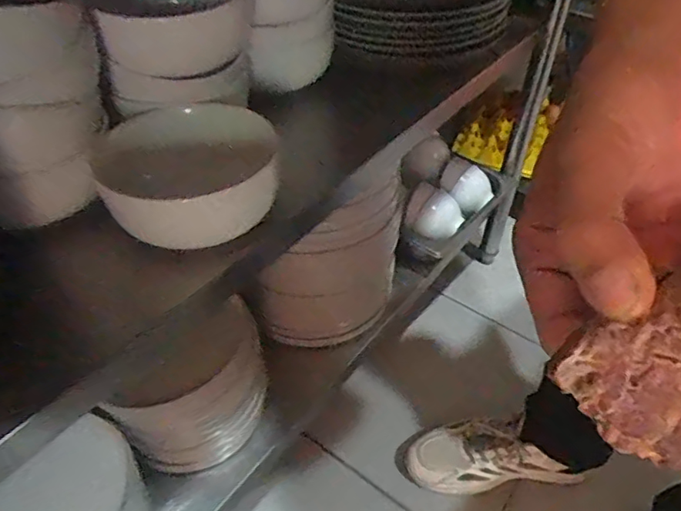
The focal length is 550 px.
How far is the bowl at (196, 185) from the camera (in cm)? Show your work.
Edge pixels: (91, 169), (279, 169)
Real span ≈ 15.7 cm
Apparent span = 279 − 91 = 188 px
Depth = focal length × real span / apparent span = 550 × 15.7 / 188 = 45.9 cm
